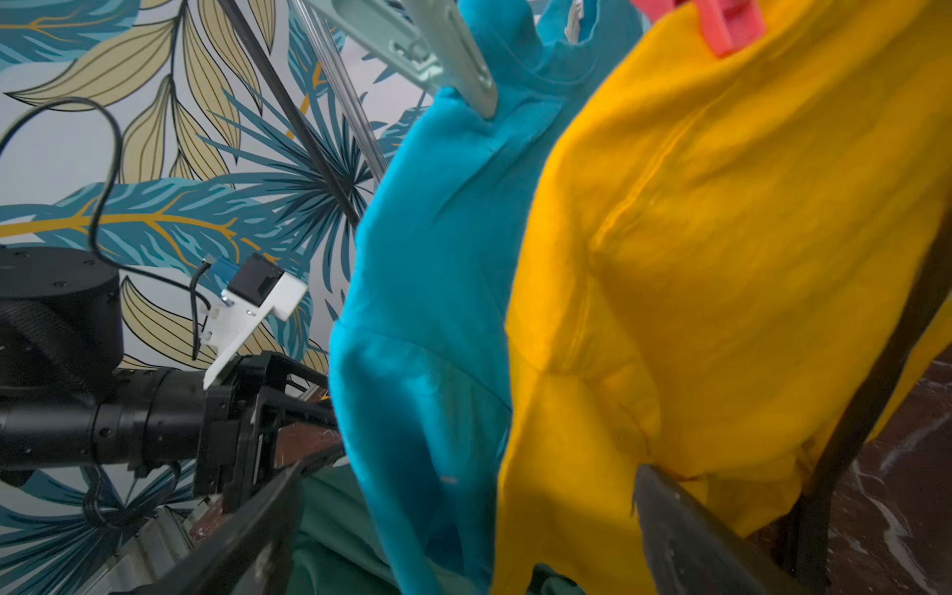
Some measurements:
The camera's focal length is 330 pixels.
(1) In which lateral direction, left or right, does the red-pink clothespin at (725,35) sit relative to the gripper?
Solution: right
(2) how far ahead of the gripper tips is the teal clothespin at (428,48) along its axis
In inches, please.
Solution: 2.2in
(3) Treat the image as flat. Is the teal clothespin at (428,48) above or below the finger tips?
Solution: above
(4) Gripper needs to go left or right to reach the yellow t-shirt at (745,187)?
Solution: right
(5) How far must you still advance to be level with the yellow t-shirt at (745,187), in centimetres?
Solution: 4.8cm
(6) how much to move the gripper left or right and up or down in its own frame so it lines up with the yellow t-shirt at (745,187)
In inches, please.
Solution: 3.5in to the right and 2.7in up
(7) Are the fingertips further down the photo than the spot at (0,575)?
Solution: no
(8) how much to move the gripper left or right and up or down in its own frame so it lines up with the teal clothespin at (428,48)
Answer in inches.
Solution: 0.5in to the left and 4.1in up
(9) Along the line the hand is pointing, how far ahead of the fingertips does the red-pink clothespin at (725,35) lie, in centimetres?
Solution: 3.8cm
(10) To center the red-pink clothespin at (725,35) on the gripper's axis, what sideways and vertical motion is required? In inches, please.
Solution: 2.5in to the right and 4.1in up
